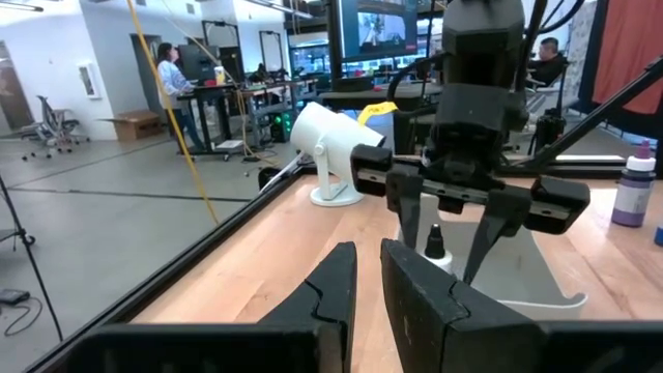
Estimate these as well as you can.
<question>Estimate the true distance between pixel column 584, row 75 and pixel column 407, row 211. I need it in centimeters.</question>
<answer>Approx. 435.6 centimeters</answer>
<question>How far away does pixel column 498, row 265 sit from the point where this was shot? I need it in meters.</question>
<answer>Approx. 0.405 meters</answer>
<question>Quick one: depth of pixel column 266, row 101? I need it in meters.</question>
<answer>Approx. 4.367 meters</answer>
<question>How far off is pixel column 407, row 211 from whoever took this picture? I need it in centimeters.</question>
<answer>Approx. 27.0 centimeters</answer>
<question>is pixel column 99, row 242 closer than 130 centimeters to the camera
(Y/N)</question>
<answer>N</answer>
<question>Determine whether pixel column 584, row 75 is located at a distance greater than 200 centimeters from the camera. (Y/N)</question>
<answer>Y</answer>
